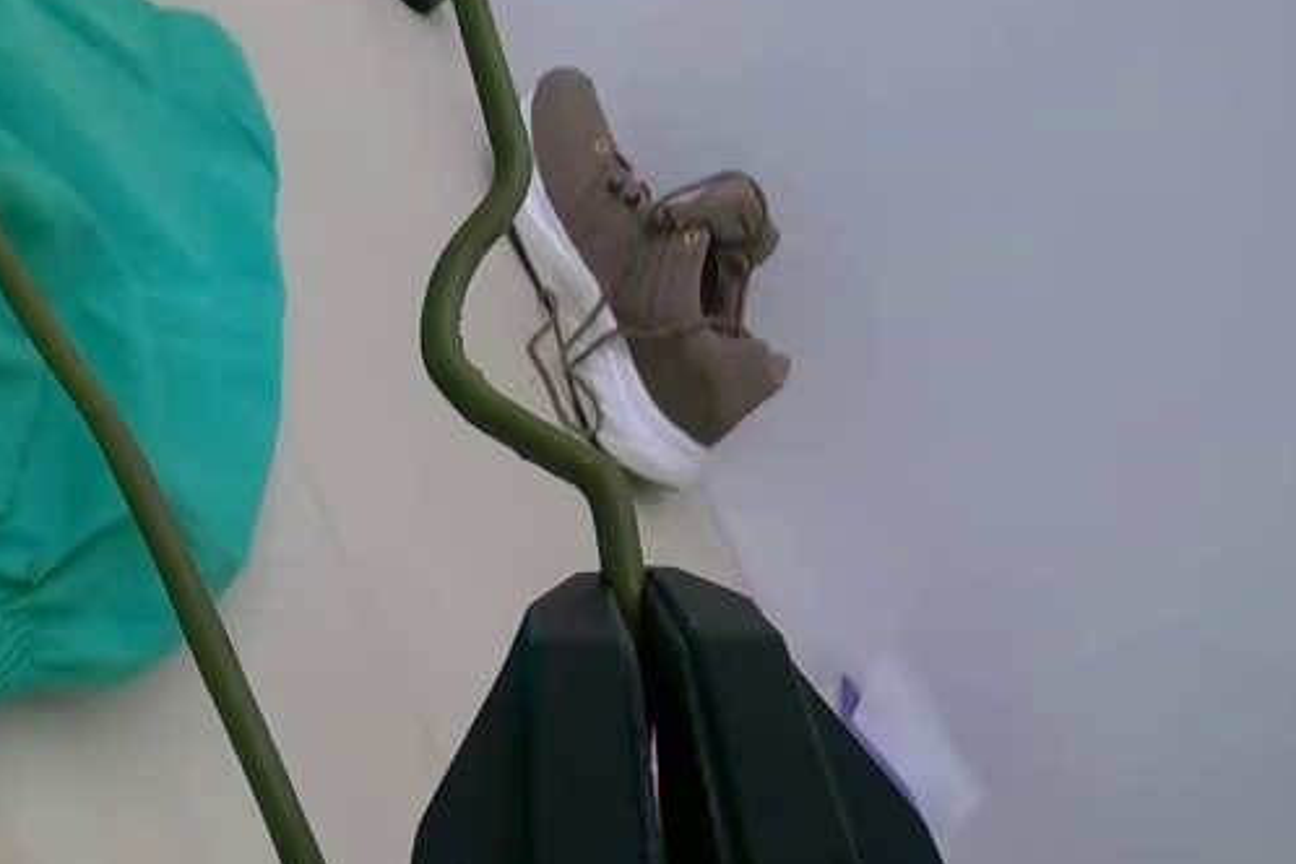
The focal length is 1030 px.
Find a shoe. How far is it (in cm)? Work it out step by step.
Location: (633, 271)
Edges: (536, 285), (756, 263)
Apparent span = √((756 − 536)² + (285 − 263)²) = 221 px
Real span ≈ 12.3 cm
Distance from the camera = focal length × real span ÷ apparent span = 1030 × 12.3 ÷ 221 = 57.3 cm
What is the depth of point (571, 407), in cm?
56.3
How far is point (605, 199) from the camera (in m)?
0.565
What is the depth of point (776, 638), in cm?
7.9
